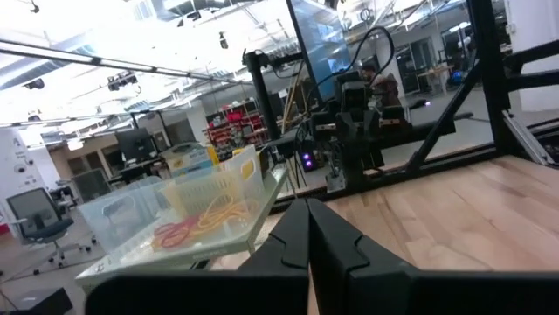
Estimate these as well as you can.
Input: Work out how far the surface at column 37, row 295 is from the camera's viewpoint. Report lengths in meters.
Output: 2.68
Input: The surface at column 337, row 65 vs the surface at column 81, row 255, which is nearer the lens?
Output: surface at column 337, row 65
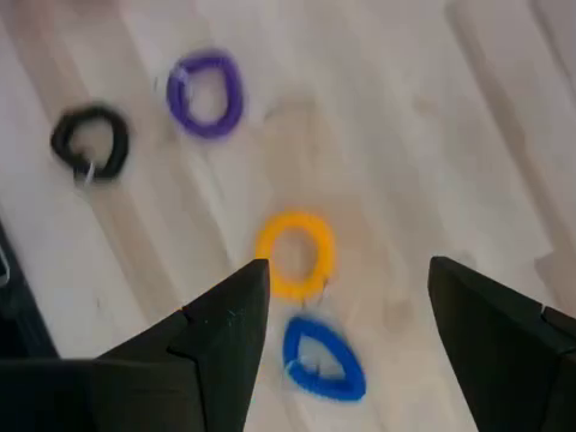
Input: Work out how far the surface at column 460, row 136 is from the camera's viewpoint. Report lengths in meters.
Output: 0.22
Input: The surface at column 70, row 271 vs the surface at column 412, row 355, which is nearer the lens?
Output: surface at column 412, row 355
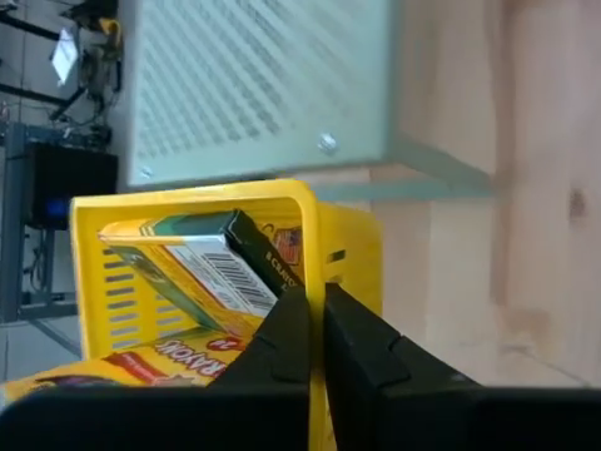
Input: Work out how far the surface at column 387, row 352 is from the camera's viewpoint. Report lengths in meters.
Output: 0.07
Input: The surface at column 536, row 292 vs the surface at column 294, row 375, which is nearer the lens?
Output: surface at column 294, row 375
